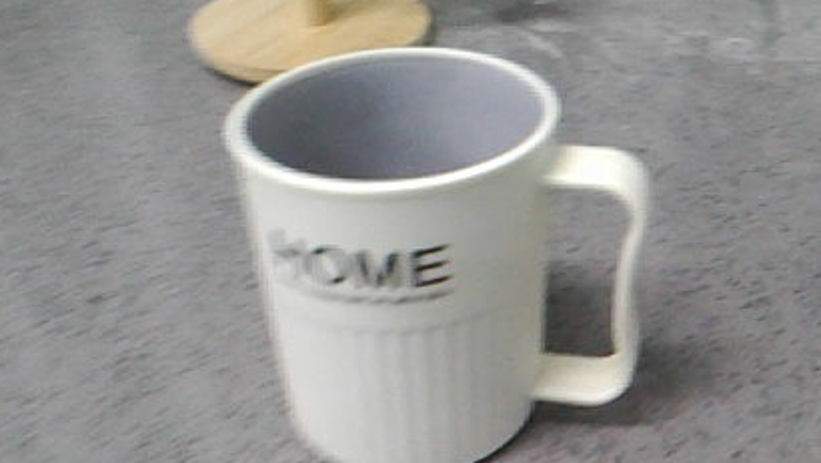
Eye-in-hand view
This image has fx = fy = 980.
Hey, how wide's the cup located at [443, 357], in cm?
about 10.4cm
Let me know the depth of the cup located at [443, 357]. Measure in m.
about 0.257m
